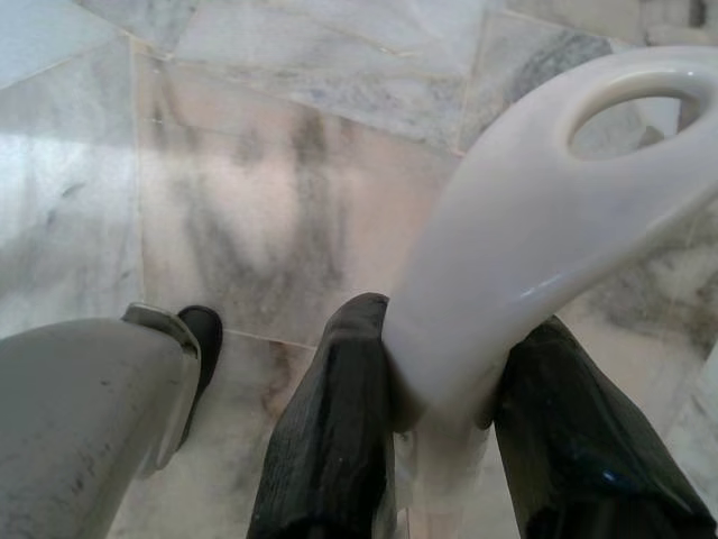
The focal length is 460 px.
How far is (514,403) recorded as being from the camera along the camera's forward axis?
6.4 cm

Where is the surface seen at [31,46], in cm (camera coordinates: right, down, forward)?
(-39.8, -27.1, 55.8)

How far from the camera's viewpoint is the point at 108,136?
58.2 centimetres

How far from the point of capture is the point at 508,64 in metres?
0.669

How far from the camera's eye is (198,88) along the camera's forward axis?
596mm

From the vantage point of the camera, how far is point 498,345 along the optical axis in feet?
0.211

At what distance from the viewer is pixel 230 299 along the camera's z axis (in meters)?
0.625

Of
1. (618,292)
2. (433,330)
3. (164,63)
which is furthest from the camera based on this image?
(618,292)

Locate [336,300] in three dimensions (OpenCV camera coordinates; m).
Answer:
(-0.030, 0.047, 0.653)

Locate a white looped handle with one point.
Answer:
(539, 248)

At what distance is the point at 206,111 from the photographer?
600 mm

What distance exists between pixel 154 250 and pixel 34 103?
0.747 feet

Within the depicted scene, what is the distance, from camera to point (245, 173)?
0.615 metres

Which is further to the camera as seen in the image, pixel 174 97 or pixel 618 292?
pixel 618 292

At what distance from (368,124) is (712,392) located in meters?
0.790

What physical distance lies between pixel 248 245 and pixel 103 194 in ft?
0.635

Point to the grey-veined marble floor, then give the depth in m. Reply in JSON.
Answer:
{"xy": [248, 191], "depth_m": 0.618}

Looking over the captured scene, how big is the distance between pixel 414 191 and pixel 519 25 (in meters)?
0.294

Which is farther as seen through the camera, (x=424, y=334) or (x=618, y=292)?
(x=618, y=292)
